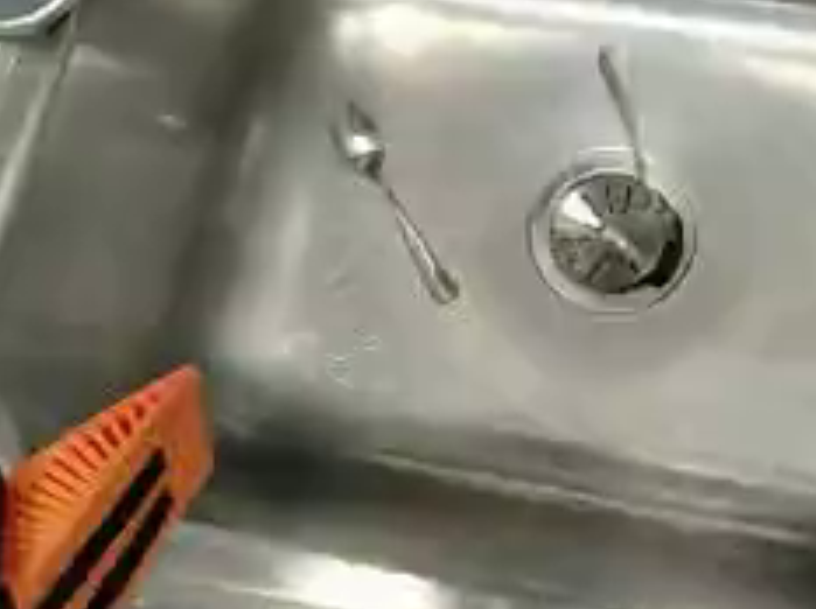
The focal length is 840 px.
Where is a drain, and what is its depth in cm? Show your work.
Position in the image: (614, 246)
Opposite edges: (553, 185), (664, 296)
Apparent size = √((664 - 553)² + (296 - 185)²) = 157 px
True size ≈ 10.5 cm
Distance = focal length · true size / apparent size = 840 · 10.5 / 157 = 56.2 cm
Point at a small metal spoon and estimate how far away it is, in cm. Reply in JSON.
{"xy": [358, 134], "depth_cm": 57.7}
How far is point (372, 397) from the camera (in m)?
0.529
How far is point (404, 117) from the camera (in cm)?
58.3
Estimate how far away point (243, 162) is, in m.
0.546
